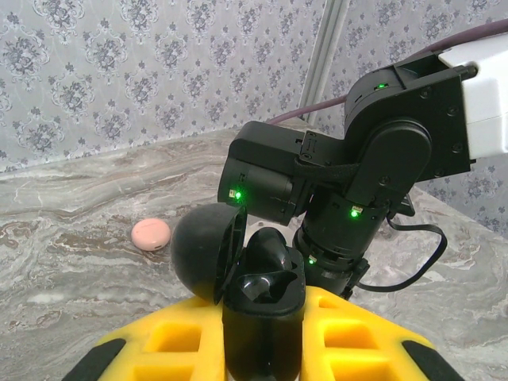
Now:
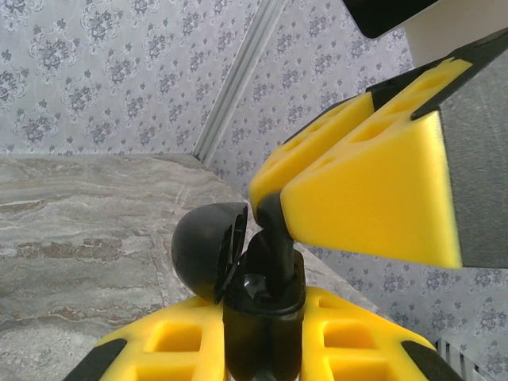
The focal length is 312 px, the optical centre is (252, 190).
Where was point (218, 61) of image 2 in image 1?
[308, 17]
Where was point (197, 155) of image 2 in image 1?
[301, 116]
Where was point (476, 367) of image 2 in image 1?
out of view
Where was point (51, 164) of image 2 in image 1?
[185, 145]
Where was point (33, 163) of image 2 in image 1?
[172, 146]
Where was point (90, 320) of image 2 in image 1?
hidden
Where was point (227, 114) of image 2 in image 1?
[324, 69]
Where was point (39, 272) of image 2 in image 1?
hidden
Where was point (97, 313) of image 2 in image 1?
hidden
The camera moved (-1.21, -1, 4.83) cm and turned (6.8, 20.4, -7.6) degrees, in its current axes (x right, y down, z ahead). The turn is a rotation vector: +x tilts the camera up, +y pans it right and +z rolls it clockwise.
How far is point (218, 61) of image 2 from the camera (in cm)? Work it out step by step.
Same point in image 1: (308, 17)
Lens distortion: small
Without the rotation = (308, 17) rotated by (-6.8, -20.4, 7.6) degrees = (215, 65)
Disparity in y = 65 - 61 = 4 px, too small to triangulate
Depth by eye: about 75.0 cm
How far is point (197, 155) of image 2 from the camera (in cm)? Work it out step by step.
Same point in image 1: (301, 116)
Lens distortion: small
Without the rotation = (301, 116) rotated by (-6.8, -20.4, 7.6) degrees = (196, 154)
Disparity in x = 196 - 197 = -1 px, too small to triangulate
Depth by eye: about 89.3 cm
